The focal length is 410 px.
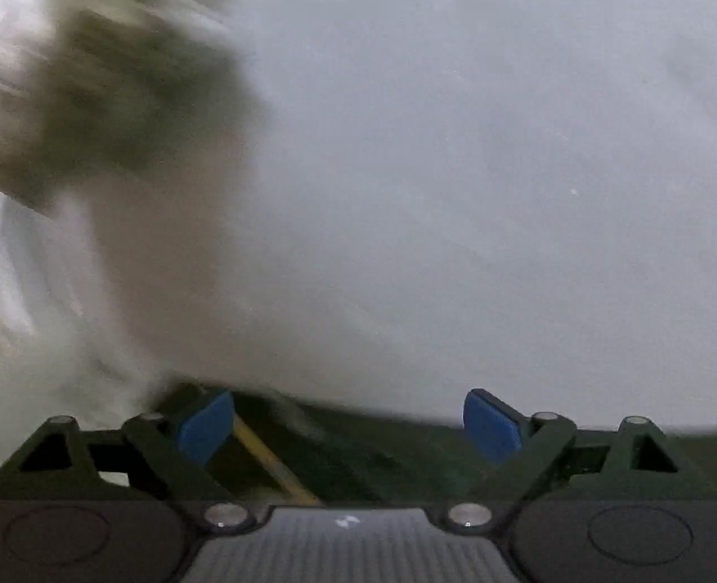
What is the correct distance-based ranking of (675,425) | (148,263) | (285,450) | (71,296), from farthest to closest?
(71,296)
(148,263)
(285,450)
(675,425)

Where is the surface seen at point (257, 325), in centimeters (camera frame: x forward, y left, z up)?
(36.6, 9.0, -3.1)

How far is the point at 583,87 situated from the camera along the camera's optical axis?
190 mm

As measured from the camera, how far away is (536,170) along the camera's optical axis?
221 mm

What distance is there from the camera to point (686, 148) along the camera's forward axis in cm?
17.3

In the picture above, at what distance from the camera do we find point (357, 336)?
0.322m

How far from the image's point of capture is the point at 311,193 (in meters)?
0.290

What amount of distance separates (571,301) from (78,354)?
66.3cm

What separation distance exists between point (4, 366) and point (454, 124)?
0.680m

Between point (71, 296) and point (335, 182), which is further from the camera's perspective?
point (71, 296)

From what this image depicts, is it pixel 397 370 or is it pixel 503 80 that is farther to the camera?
pixel 397 370

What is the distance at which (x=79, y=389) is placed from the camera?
0.555 meters

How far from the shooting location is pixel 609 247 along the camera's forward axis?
0.217 m

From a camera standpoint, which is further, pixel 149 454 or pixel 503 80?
pixel 503 80

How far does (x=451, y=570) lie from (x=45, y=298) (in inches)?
26.38

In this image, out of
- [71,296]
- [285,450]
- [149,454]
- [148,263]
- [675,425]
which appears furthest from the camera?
[71,296]

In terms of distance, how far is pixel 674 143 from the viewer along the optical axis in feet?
0.578

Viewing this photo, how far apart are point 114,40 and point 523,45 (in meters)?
0.243

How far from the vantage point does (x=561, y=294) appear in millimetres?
241

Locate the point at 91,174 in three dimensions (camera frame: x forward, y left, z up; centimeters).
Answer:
(39.9, 30.8, 13.7)

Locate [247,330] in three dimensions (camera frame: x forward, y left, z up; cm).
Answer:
(37.4, 10.2, -3.6)

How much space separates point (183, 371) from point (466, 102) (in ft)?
1.339

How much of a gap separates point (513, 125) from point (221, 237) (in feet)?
0.813
